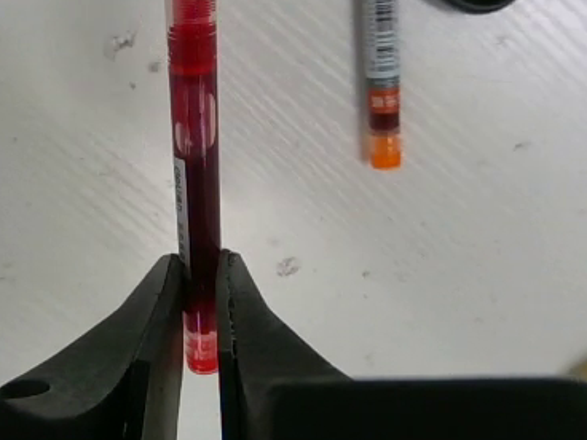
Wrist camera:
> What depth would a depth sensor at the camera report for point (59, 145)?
About 18.6cm
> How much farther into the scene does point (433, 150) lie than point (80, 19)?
About 2.9cm
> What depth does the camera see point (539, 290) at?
About 22.8cm
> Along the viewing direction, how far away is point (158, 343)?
About 9.3cm
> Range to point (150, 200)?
About 19.7cm
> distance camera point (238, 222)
About 20.4cm
